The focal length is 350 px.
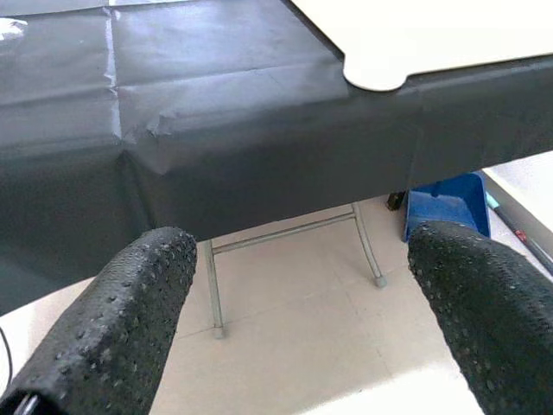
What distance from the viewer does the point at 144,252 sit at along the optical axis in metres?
0.077

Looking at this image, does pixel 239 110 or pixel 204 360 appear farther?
pixel 204 360

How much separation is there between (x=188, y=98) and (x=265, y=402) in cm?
72.5

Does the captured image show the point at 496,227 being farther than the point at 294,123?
Yes

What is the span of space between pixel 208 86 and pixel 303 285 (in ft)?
2.520

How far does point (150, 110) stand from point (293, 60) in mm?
132

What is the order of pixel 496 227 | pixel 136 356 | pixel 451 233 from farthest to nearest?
pixel 496 227 → pixel 451 233 → pixel 136 356

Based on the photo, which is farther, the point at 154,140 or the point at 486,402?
the point at 154,140

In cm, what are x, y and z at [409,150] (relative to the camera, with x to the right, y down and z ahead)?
(11.6, -4.9, 31.1)

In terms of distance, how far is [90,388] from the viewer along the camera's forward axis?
5.3cm

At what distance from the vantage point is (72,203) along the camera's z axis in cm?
24.4

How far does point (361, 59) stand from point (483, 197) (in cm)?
86.7

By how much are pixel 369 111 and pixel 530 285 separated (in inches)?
9.07

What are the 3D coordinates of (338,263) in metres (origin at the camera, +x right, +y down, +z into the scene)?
(0.173, 0.169, 1.025)

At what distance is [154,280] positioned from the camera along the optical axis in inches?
2.85

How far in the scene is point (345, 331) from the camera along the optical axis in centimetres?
88.2

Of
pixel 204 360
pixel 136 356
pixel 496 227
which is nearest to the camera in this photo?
pixel 136 356

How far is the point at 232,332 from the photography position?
0.871 m

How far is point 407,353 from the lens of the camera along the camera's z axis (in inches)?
33.47

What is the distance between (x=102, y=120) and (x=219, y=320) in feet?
2.341

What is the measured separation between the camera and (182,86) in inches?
11.17

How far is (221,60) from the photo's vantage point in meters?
0.316

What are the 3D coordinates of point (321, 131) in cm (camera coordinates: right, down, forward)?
(3.3, -5.7, 27.1)
